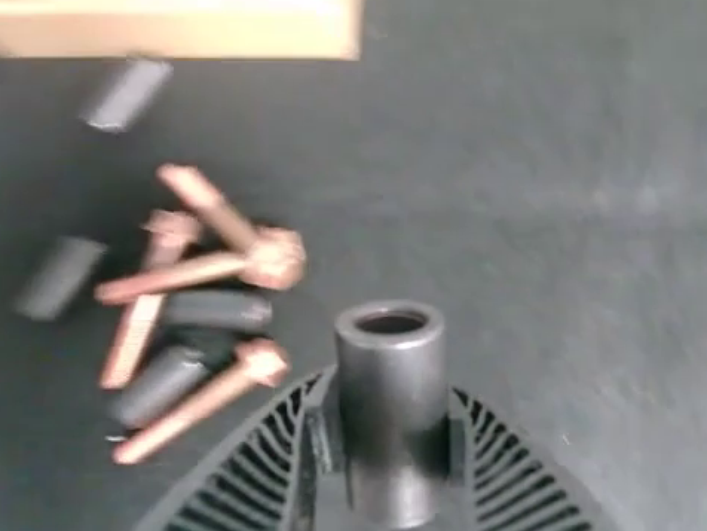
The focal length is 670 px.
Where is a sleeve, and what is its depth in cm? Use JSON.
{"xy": [389, 359], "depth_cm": 11.6}
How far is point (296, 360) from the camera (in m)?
0.288
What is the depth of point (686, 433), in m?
0.280
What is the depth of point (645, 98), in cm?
30.2
